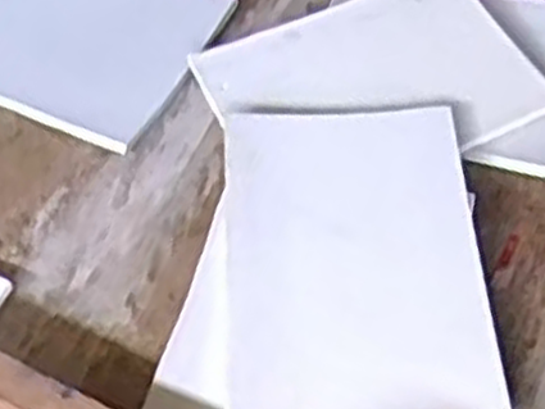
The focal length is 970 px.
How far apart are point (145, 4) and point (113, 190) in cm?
21.3

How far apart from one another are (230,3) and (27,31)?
7.54 inches

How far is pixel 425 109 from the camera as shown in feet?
2.602

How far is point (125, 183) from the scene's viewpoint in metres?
0.801

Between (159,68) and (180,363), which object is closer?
(180,363)

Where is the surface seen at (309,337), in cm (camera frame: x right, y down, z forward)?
(2.6, 9.4, 69.5)

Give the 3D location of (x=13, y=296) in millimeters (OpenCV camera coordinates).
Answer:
(-195, 69, 730)

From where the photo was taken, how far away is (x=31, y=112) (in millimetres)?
832

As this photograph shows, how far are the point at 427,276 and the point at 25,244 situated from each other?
310mm

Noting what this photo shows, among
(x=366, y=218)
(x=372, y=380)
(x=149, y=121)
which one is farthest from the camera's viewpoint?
(x=149, y=121)

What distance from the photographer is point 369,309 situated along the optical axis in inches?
27.92

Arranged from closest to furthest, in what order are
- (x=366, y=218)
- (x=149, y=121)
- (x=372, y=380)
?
(x=372, y=380)
(x=366, y=218)
(x=149, y=121)

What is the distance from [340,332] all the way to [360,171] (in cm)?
13.9

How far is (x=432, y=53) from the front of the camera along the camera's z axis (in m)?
0.866

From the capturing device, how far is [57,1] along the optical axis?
2.957 feet

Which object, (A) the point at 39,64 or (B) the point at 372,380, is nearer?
(B) the point at 372,380

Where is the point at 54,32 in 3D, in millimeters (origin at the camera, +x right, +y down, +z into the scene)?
(-198, -156, 871)

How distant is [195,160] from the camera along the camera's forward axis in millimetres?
820

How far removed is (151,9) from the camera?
0.910 m

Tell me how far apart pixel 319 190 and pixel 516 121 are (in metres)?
0.196

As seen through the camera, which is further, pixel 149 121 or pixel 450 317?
pixel 149 121

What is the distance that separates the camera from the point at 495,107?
2.781ft

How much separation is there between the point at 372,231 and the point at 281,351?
0.123 m
